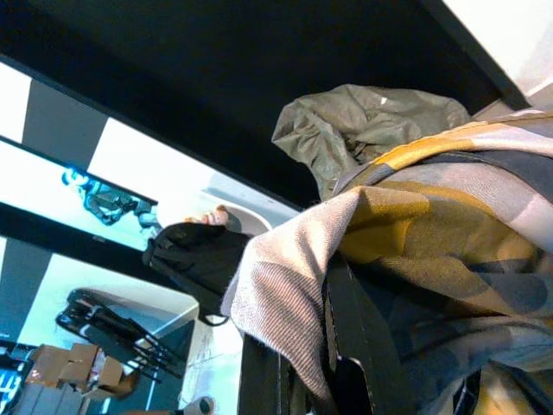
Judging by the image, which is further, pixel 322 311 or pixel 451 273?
pixel 451 273

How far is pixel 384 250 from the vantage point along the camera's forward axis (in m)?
0.109

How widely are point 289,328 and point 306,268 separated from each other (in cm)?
1.4

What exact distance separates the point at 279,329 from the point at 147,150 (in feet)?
4.025

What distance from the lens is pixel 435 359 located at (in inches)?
4.10

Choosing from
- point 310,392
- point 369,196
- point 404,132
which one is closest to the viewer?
point 310,392

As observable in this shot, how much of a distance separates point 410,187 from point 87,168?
1372mm

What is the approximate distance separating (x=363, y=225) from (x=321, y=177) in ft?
2.948

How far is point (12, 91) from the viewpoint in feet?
3.352

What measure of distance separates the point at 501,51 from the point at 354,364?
1.061 meters

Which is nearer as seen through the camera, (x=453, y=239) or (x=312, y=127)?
(x=453, y=239)

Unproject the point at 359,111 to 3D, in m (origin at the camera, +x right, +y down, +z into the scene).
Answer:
(0.223, -0.241, 0.926)

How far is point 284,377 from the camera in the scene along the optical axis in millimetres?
68

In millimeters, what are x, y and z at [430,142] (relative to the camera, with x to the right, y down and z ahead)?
(59, -23, 133)

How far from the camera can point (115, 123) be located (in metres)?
1.115

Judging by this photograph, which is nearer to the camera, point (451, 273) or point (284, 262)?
point (284, 262)

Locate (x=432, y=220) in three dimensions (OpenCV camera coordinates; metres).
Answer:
(0.050, 0.006, 0.111)

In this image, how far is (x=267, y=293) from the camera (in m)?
0.075

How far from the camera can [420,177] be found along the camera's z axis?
0.398ft

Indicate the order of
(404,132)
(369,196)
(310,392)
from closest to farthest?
(310,392)
(369,196)
(404,132)

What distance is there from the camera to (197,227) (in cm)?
109.4

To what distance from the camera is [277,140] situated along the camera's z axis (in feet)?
3.499

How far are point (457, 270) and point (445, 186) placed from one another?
0.091ft
